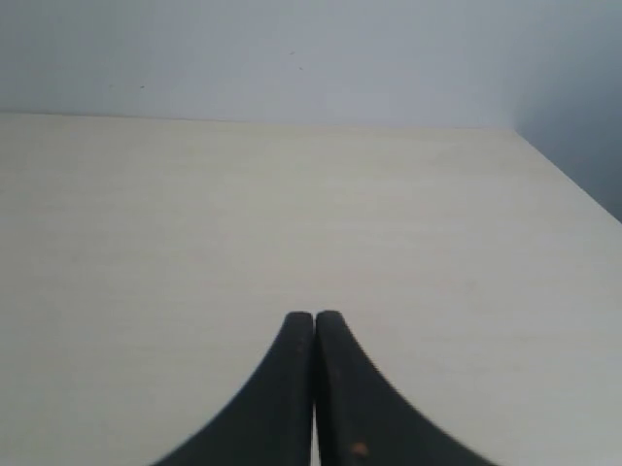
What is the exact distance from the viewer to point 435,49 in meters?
0.640

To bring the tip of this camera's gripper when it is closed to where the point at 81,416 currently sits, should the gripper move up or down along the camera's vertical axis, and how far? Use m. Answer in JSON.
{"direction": "down", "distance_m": 0.083}

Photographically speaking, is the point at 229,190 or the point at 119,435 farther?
the point at 229,190

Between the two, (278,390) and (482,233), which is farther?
(482,233)

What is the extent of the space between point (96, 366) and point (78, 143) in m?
0.331

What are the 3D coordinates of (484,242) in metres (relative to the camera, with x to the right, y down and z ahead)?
(0.172, 0.029, 0.473)

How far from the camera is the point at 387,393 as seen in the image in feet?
0.262

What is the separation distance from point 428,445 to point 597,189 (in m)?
0.920

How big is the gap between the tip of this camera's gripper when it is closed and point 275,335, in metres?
0.232

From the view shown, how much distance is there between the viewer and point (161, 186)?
1.612 ft

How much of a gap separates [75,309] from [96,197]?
0.496ft

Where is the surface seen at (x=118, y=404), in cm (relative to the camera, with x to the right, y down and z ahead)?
(-11.4, 11.4, 28.7)

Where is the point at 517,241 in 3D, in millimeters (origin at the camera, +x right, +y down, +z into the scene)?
(208, 28, 482)

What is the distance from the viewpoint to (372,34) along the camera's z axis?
24.30 inches

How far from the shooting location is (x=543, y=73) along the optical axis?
68.4 cm

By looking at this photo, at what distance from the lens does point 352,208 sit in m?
0.498

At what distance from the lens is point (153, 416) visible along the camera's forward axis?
283 mm

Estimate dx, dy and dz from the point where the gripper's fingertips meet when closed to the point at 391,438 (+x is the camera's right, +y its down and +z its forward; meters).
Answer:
(0.010, -0.003, -0.053)

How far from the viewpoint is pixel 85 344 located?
320mm

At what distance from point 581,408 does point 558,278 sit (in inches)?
5.63

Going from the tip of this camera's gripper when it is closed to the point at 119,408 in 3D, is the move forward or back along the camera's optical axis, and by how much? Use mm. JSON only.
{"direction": "forward", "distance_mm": 164}

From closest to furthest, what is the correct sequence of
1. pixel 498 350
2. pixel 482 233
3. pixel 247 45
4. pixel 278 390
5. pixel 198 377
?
pixel 278 390 → pixel 198 377 → pixel 498 350 → pixel 482 233 → pixel 247 45

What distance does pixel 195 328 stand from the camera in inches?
13.40

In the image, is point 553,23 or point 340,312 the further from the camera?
point 553,23

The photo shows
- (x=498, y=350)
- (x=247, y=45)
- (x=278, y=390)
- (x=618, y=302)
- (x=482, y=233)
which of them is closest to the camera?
(x=278, y=390)

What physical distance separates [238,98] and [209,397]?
17.51 inches

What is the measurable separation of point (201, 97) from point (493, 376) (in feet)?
1.610
